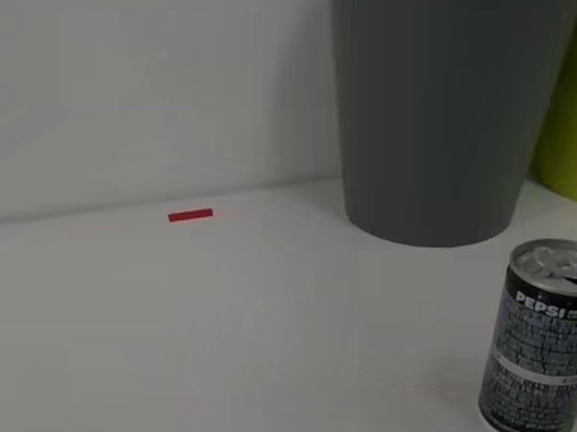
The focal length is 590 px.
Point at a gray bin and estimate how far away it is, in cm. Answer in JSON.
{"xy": [456, 80], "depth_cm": 42.2}
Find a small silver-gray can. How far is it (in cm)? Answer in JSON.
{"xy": [541, 341], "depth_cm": 29.1}
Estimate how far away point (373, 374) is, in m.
0.381
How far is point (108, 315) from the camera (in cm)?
45.8
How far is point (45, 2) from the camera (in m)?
0.512
